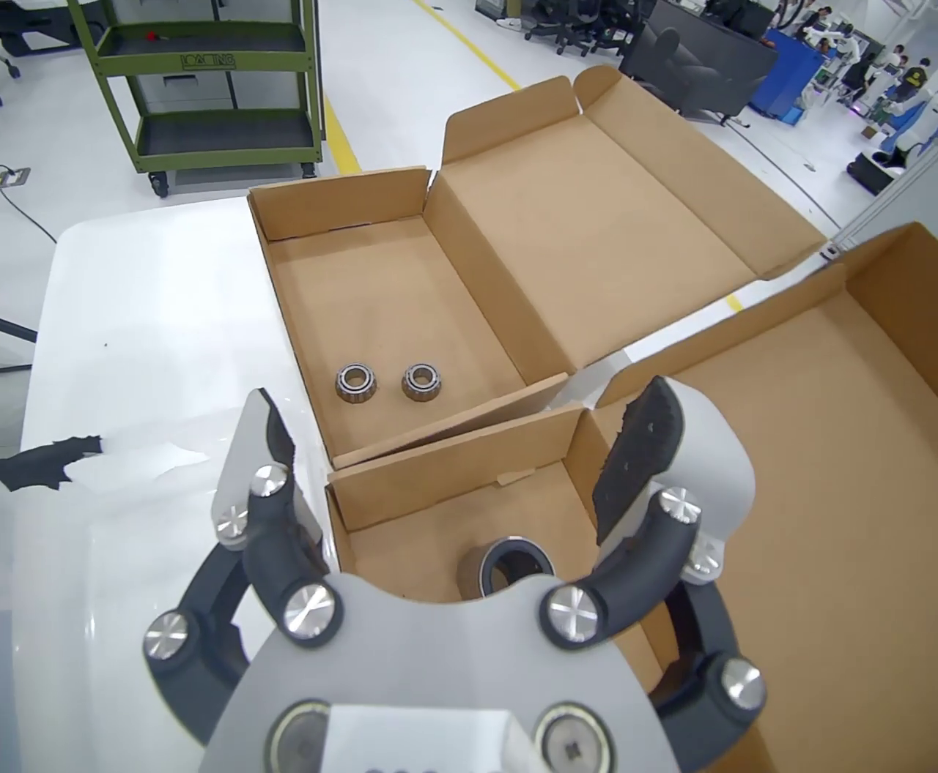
Query: Before I do anything, I need to know how wide the smaller bearing at [421, 382] is.
(a) 6 cm
(b) 4 cm
Result: b
Query: what depth is the smaller bearing at [421, 382] at
(a) 14 cm
(b) 34 cm
(c) 22 cm
Result: b
Query: Say the depth of the cardboard box at [561, 232].
(a) 62 cm
(b) 37 cm
(c) 22 cm
Result: b
